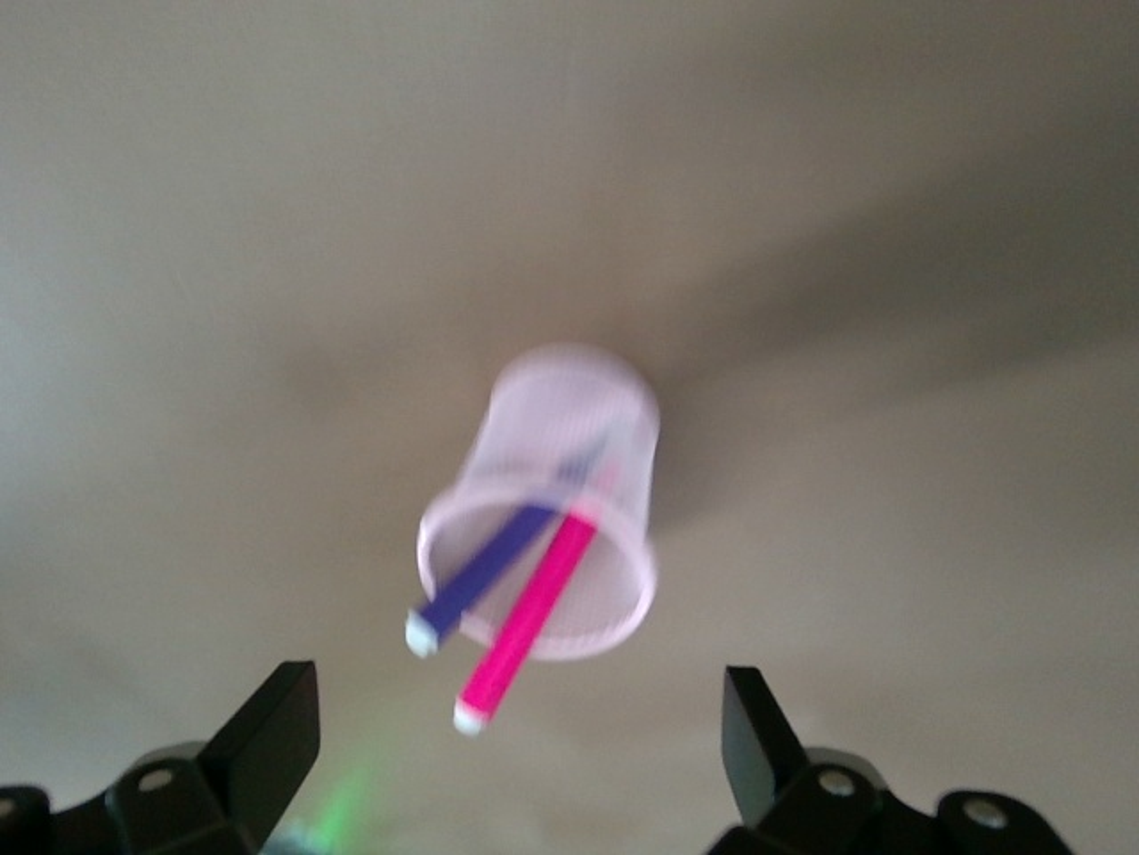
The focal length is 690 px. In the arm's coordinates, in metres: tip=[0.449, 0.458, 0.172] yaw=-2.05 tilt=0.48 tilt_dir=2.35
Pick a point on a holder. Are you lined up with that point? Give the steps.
Holder: at (573, 415)
Spot straight below the gripper: (607, 355)
Error right in the picture ~ -0.011 m
Error up in the picture ~ -0.016 m
Picture right, in the arm's axes = (cos(yaw), sin(yaw)) = (cos(-2.05), sin(-2.05)) = (-0.461, -0.887)
Picture up, in the arm's axes = (-sin(yaw), cos(yaw)) = (0.887, -0.461)
Move = error right * picture right + error up * picture up = -0.011 * (-0.461, -0.887) + (-0.016) * (0.887, -0.461) = (-0.009, 0.017) m
New position = tip + move = (0.449, 0.458) + (-0.009, 0.017) = (0.440, 0.475) m
Distance to move = sqrt((-0.009)**2 + 0.017**2) = 0.019 m
Lined up (within 0.02 m)? 0.019 < 0.02, so yes
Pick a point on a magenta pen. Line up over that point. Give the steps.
Magenta pen: at (531, 615)
Spot straight below the gripper: (607, 355)
Error right in the picture ~ -0.020 m
Error up in the picture ~ -0.076 m
Picture right, in the arm's axes = (cos(yaw), sin(yaw)) = (cos(-2.05), sin(-2.05)) = (-0.461, -0.887)
Picture up, in the arm's axes = (-sin(yaw), cos(yaw)) = (0.887, -0.461)
Move = error right * picture right + error up * picture up = -0.020 * (-0.461, -0.887) + (-0.076) * (0.887, -0.461) = (-0.058, 0.053) m
New position = tip + move = (0.449, 0.458) + (-0.058, 0.053) = (0.391, 0.511) m
Distance to move = sqrt((-0.058)**2 + 0.053**2) = 0.079 m
Lined up before the move (within 0.02 m)? 0.079 >= 0.02, so no
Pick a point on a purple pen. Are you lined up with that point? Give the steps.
Purple pen: at (484, 574)
Spot straight below the gripper: (607, 355)
Error right in the picture ~ -0.038 m
Error up in the picture ~ -0.058 m
Picture right, in the arm's axes = (cos(yaw), sin(yaw)) = (cos(-2.05), sin(-2.05)) = (-0.461, -0.887)
Picture up, in the arm's axes = (-sin(yaw), cos(yaw)) = (0.887, -0.461)
Move = error right * picture right + error up * picture up = -0.038 * (-0.461, -0.887) + (-0.058) * (0.887, -0.461) = (-0.034, 0.060) m
New position = tip + move = (0.449, 0.458) + (-0.034, 0.060) = (0.415, 0.518) m
Distance to move = sqrt((-0.034)**2 + 0.060**2) = 0.069 m
Lined up (within 0.02 m)? 0.069 >= 0.02, so no
